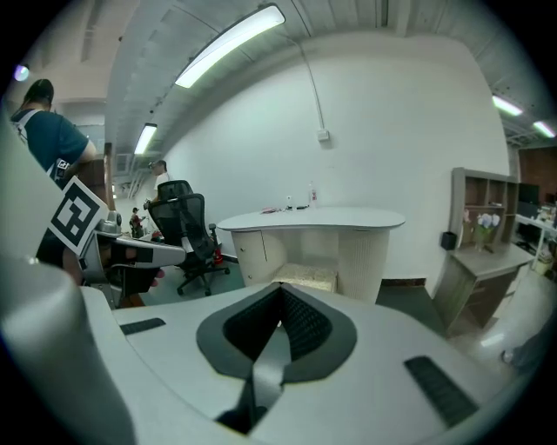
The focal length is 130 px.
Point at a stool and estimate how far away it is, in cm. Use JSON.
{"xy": [306, 274], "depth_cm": 72.7}
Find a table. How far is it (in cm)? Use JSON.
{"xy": [322, 219], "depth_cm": 68.2}
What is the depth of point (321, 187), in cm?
100.4
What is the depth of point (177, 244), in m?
1.017
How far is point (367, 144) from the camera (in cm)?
77.6
